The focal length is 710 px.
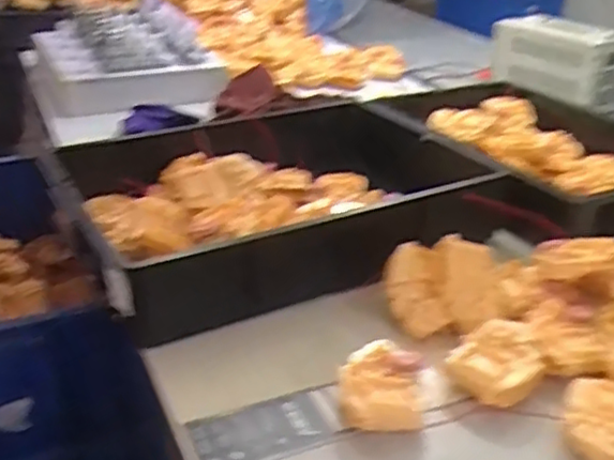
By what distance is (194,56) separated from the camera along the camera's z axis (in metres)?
1.460

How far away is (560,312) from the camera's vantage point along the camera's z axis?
2.363ft

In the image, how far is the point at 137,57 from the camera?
150.5 centimetres

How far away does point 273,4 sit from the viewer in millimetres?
1925

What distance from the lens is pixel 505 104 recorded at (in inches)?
48.16

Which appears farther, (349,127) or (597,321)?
(349,127)

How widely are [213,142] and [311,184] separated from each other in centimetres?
15.0

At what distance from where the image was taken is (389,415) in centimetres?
59.5

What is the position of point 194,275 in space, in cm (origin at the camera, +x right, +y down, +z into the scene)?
(-10.9, 4.4, 68.6)

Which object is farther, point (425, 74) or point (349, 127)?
point (425, 74)

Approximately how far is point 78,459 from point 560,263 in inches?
27.11

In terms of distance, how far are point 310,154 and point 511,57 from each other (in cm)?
68.2

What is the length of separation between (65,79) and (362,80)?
64.4 cm

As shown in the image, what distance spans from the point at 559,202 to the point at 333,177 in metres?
0.308

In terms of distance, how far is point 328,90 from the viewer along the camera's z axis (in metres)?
1.535

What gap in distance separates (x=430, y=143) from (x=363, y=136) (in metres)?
0.099

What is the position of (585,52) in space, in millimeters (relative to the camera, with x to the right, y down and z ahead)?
(543, -345, 1367)

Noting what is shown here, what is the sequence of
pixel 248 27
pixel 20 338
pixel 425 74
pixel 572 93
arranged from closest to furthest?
pixel 20 338 → pixel 572 93 → pixel 425 74 → pixel 248 27

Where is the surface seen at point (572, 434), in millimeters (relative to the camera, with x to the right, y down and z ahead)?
(216, 167, 578)

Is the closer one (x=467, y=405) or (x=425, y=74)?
(x=467, y=405)

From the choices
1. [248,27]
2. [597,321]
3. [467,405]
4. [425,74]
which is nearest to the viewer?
[467,405]

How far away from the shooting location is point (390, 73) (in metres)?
1.666

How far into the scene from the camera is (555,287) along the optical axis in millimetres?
764
